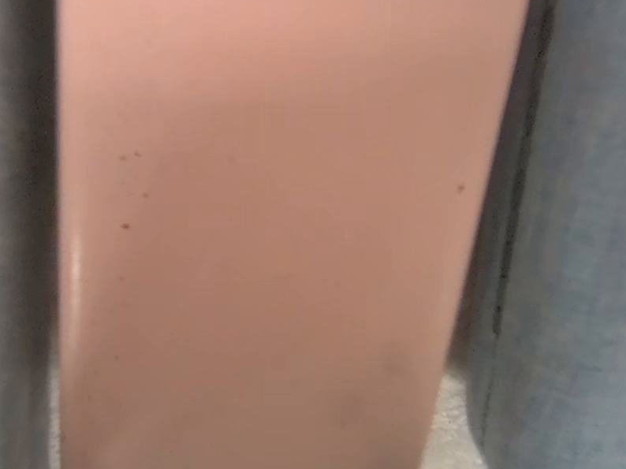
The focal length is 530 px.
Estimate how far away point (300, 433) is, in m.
0.088
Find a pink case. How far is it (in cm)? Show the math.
Location: (295, 27)
Edges: (60, 184), (485, 184)
Apparent size = 485 - 60 = 425 px
True size ≈ 6.2 cm
Depth = focal length · true size / apparent size = 530 · 6.2 / 425 = 7.7 cm
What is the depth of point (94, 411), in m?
0.084
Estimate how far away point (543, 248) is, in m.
0.089
